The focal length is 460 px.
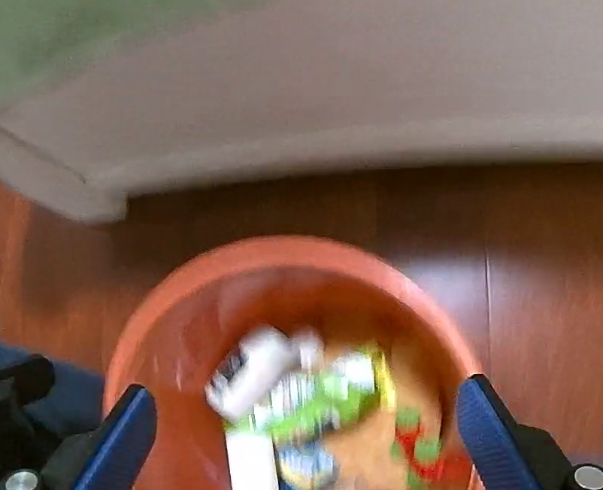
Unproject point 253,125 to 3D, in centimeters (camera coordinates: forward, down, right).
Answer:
(43.2, -11.5, -4.6)

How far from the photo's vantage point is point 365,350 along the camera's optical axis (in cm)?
37.8

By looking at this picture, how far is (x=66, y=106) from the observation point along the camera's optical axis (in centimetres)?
37.4

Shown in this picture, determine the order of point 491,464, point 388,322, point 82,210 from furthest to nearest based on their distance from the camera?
point 82,210 > point 388,322 > point 491,464

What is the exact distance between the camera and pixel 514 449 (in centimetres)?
7.8

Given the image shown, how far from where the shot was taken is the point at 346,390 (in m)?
0.352

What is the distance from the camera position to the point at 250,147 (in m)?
0.474

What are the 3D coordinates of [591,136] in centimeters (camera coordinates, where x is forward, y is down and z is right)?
(40.7, -11.8, 30.2)

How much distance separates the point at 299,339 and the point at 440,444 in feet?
0.497

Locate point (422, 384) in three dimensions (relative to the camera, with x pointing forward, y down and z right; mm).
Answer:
(363, 115, 101)

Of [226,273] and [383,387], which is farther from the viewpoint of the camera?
[383,387]

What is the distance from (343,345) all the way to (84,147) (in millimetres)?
342

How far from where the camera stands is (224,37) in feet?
0.987

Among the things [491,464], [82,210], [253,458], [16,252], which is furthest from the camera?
[16,252]

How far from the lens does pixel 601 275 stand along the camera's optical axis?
1.492 feet

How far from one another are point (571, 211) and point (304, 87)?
0.348 m

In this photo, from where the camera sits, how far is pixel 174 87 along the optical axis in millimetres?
362

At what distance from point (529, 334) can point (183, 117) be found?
42.7 cm

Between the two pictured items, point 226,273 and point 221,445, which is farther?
point 221,445

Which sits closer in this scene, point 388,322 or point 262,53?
point 262,53

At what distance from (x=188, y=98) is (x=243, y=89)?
0.050 meters

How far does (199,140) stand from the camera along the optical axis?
18.05 inches

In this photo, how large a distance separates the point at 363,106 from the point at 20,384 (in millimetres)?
347
